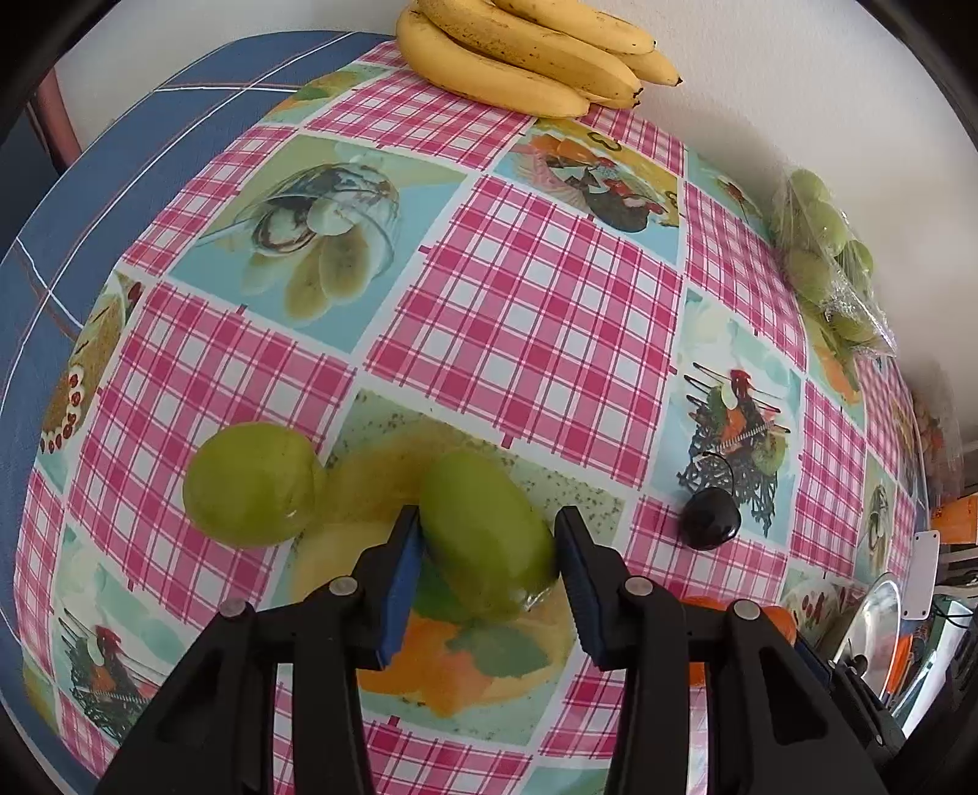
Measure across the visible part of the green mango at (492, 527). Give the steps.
True span ≈ 3.3 cm
Endpoints: (437, 566), (529, 502)
Span in the image = √((529 - 437)² + (566 - 502)²) = 112 px
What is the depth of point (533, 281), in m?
0.160
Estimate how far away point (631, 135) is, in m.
0.222
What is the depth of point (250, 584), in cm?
10.8
